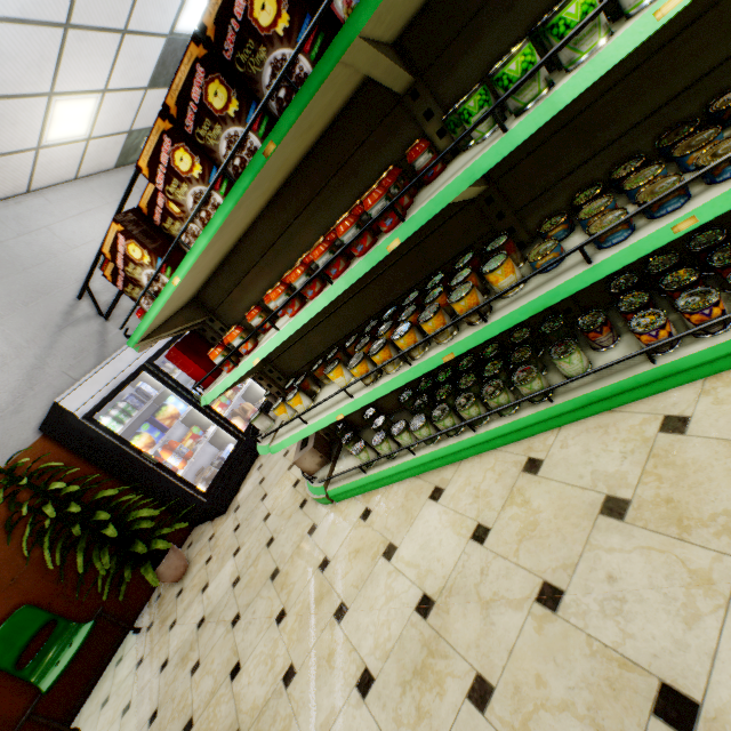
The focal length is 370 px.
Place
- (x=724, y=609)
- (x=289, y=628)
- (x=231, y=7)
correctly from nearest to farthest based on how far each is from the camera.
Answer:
(x=724, y=609), (x=231, y=7), (x=289, y=628)

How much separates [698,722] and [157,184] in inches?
106

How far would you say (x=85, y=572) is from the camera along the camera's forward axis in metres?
3.80

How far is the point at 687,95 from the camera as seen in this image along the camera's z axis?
1.49m

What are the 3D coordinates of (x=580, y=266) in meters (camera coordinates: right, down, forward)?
(0.87, -0.40, 1.48)

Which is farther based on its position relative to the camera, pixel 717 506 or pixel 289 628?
pixel 289 628

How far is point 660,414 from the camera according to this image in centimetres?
162

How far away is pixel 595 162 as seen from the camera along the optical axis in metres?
1.70

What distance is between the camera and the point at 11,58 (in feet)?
12.8

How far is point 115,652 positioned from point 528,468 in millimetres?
5017

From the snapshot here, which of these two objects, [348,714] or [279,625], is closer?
[348,714]

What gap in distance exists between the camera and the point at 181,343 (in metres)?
2.83

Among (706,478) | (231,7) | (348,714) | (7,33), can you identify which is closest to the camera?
(231,7)

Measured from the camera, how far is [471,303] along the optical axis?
5.58 ft

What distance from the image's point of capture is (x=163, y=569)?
409cm

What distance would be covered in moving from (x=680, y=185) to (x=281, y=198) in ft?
6.06

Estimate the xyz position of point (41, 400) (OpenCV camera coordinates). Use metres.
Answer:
(-4.09, 0.44, 4.62)

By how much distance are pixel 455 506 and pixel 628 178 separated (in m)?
1.78

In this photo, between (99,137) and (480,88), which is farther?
(99,137)

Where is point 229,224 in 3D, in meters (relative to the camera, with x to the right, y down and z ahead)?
(-0.66, -0.68, 1.77)

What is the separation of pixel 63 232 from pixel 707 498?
7.87 meters

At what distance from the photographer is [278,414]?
2783 mm

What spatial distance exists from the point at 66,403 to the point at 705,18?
5513 mm
